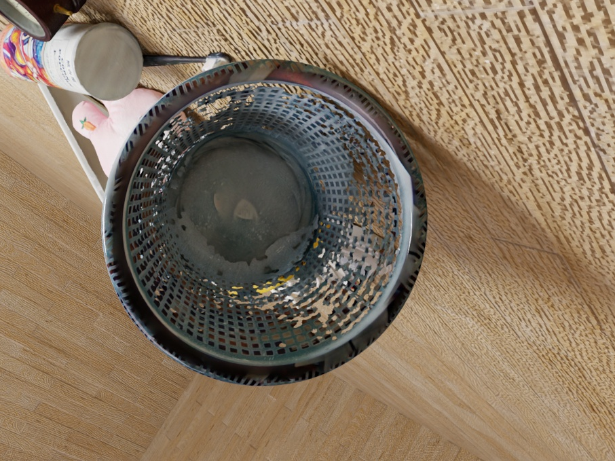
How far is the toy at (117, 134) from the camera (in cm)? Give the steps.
Edges: (159, 91), (104, 174)
Physical size ≈ 11.3 cm
Apparent size = sqrt((159 - 104)^2 + (174 - 91)^2) = 100 px
Focal length ≈ 620 px
Depth = focal length * physical size / apparent size = 620 * 11.3 / 100 = 70.1 cm
